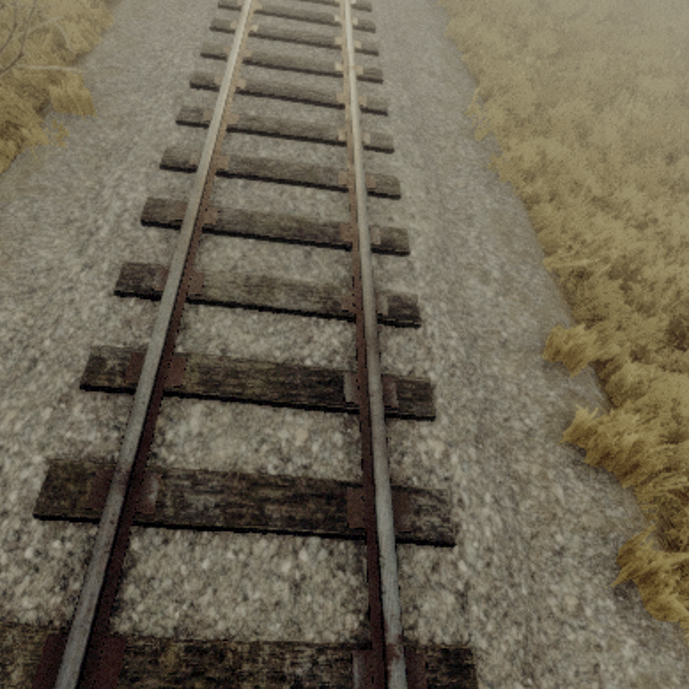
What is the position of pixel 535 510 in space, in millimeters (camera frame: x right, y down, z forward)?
(1326, 1174, 3896)

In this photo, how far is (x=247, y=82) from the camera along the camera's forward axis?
7.62 m

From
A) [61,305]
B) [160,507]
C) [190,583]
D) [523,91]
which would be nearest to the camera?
[190,583]

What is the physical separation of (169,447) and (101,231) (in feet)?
8.22

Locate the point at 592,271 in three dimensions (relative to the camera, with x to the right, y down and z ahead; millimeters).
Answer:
(2858, -791, 6892)

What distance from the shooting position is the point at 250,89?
24.6 feet

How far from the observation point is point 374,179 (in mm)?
6368

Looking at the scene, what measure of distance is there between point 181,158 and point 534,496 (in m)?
4.72

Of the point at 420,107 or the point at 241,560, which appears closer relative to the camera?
the point at 241,560

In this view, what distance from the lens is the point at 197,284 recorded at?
15.4 feet

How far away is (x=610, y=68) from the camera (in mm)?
10774

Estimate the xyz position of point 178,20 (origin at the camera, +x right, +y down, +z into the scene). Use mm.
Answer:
(-2599, -4918, 9347)

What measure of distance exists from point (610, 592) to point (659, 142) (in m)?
7.53

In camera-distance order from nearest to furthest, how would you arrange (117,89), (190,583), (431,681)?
(431,681)
(190,583)
(117,89)

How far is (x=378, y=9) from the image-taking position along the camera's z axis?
10.7m

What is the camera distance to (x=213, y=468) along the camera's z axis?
3522 mm

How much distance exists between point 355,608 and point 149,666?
112 cm

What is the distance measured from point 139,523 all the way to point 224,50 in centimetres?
712

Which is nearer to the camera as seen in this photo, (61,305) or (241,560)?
(241,560)

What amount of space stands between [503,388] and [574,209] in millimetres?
3617

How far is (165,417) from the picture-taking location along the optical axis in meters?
3.75

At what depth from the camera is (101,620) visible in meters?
2.67
